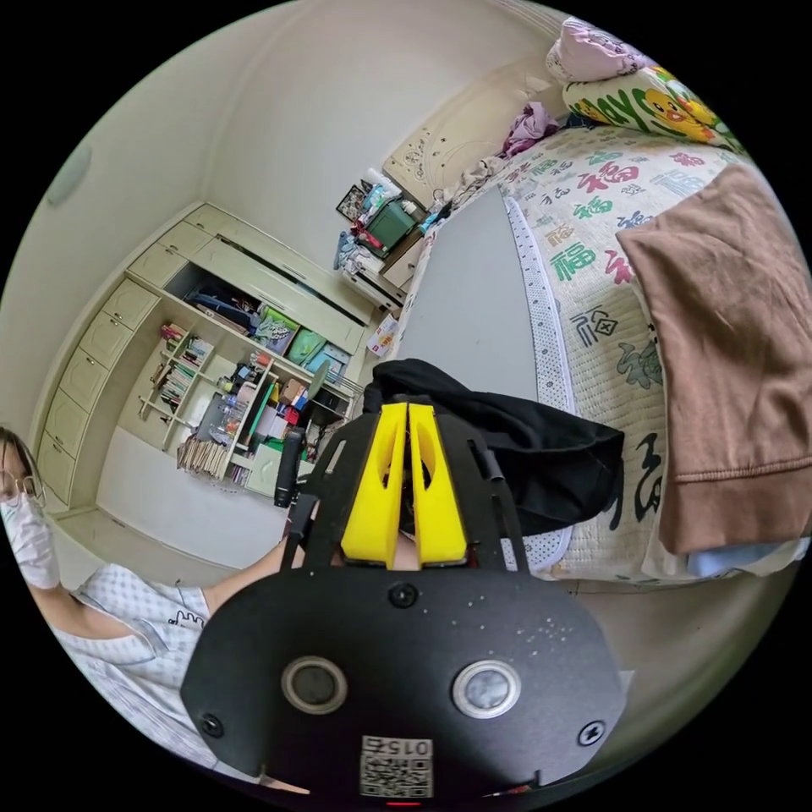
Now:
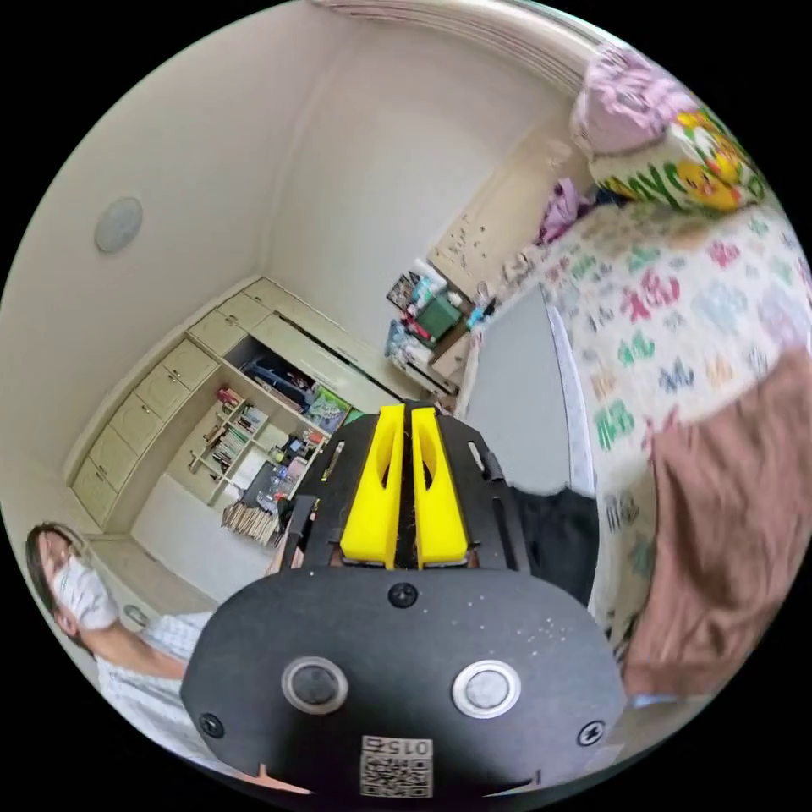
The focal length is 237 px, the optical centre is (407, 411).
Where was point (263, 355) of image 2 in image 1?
[205, 282]
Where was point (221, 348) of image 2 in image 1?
[161, 279]
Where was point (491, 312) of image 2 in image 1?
[447, 214]
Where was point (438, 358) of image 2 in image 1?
[390, 266]
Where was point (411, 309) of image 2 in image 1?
[362, 218]
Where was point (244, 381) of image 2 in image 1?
[188, 311]
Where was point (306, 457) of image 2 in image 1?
[254, 381]
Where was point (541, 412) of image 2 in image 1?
[494, 269]
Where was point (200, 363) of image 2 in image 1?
[141, 300]
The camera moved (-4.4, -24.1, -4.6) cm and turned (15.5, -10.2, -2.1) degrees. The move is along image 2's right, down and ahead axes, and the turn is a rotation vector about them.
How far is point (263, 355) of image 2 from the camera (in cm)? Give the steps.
Match in image 1: (205, 282)
Lens distortion: too large to triangulate
Depth ~ 269.9 cm
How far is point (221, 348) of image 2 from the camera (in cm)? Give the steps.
Match in image 1: (161, 279)
Lens distortion: too large to triangulate
Depth ~ 220.0 cm
